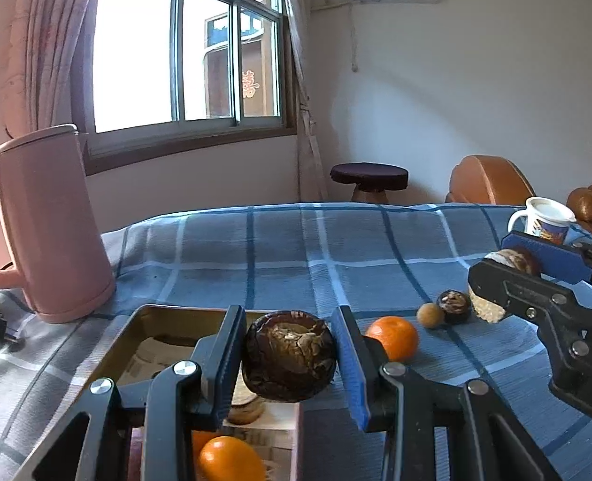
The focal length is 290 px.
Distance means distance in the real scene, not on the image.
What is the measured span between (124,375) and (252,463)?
139 mm

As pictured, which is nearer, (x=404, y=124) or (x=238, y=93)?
(x=238, y=93)

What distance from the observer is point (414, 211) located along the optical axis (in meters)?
0.450

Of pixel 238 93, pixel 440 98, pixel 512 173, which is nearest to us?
pixel 512 173

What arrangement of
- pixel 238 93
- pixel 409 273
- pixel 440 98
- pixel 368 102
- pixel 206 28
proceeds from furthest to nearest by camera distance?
pixel 368 102 > pixel 440 98 > pixel 238 93 > pixel 206 28 > pixel 409 273

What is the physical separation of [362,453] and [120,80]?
1456 mm

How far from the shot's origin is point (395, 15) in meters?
1.853

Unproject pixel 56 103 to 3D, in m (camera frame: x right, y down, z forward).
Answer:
(-0.755, -0.435, 0.596)

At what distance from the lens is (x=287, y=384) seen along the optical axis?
9.6cm

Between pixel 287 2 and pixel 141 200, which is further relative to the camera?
pixel 287 2

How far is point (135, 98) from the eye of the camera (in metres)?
1.091

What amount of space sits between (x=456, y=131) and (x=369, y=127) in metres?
0.790

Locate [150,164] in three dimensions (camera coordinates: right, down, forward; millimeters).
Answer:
(-651, -342, 1153)

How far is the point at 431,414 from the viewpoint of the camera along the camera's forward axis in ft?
0.189

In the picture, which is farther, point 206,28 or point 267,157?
point 267,157

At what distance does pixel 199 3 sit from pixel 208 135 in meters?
0.888

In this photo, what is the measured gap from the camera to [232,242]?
0.399m

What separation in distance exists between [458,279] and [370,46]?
2.524 meters

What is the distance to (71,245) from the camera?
26.4 centimetres

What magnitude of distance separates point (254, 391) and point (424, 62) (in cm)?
268.6

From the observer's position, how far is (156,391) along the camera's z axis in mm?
64

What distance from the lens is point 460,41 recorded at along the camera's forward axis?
1.723 meters

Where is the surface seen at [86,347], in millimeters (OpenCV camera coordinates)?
(-217, 112, 227)
